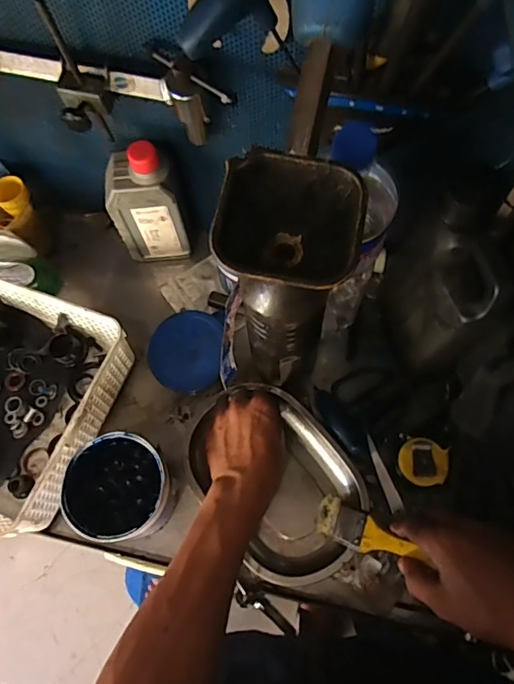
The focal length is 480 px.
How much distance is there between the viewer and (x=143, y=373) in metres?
0.604

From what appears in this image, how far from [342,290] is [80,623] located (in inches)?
45.52

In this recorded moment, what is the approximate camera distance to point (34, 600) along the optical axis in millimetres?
1278

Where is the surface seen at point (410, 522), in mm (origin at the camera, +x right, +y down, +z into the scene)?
(138, 162, 433)

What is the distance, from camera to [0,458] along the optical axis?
0.562 meters

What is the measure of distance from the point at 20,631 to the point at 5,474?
0.980 metres

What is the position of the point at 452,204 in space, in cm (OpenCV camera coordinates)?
(18.2, -12.8, 44.7)

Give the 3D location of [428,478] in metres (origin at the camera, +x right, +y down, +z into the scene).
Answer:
(0.186, 0.147, 0.520)

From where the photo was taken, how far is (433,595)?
0.396m

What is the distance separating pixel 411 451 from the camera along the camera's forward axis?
531mm

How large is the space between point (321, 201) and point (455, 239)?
0.583 feet

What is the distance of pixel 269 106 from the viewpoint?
18.18 inches

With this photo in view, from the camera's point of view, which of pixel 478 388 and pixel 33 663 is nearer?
pixel 478 388

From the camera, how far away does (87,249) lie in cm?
68.3

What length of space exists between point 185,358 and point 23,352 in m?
0.204

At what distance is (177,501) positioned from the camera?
54.7 cm

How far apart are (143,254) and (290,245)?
327 millimetres

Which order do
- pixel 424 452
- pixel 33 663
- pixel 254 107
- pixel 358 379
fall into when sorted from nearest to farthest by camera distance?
pixel 254 107, pixel 424 452, pixel 358 379, pixel 33 663

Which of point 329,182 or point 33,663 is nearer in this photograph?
point 329,182

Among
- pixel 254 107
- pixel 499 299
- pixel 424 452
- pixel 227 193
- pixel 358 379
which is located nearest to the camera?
pixel 227 193

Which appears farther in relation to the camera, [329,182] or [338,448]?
[338,448]

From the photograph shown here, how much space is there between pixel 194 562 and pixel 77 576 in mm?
1070

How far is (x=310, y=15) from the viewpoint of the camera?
0.492ft
